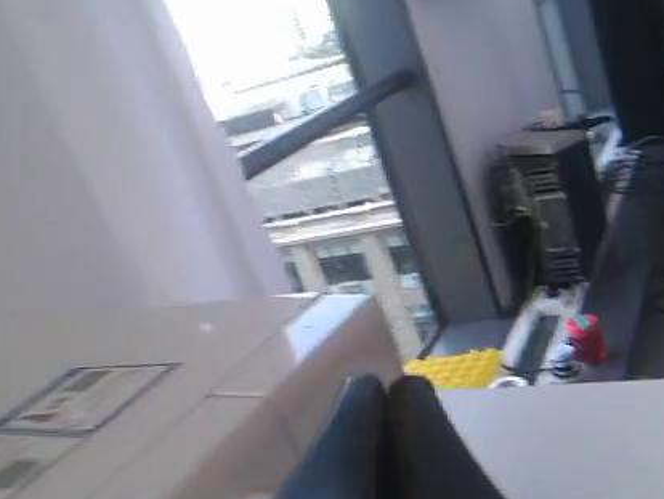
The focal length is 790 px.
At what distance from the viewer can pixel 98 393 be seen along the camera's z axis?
0.33 meters

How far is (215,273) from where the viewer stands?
2.365 feet

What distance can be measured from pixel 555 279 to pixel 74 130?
149.0cm

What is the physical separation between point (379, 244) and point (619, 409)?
4.479 feet

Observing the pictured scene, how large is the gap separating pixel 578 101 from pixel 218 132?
1.92 meters

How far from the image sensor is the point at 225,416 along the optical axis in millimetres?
272

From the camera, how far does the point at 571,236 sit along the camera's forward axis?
183.6cm

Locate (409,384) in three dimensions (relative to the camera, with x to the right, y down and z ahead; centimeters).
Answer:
(1.1, 1.9, 11.1)

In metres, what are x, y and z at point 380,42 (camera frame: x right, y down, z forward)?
(0.101, -0.426, 1.608)

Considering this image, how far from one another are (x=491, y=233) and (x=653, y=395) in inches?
43.18

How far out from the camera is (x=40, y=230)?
1.959ft

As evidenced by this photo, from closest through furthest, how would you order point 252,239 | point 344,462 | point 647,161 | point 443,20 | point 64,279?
point 344,462 → point 64,279 → point 252,239 → point 443,20 → point 647,161

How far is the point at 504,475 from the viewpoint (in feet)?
2.11

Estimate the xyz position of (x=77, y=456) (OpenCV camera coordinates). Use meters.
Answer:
(-0.087, 0.071, 0.282)

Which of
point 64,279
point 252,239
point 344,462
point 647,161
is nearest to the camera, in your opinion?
point 344,462

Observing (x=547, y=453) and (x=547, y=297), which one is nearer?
(x=547, y=453)

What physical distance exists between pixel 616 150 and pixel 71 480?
2382 millimetres

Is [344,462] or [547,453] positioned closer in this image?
[344,462]

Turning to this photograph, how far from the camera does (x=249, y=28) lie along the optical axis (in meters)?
1.97

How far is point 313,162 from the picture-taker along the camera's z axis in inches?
81.33

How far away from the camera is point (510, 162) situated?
186.1 centimetres

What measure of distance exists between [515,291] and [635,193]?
80.8 cm

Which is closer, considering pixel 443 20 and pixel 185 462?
pixel 185 462
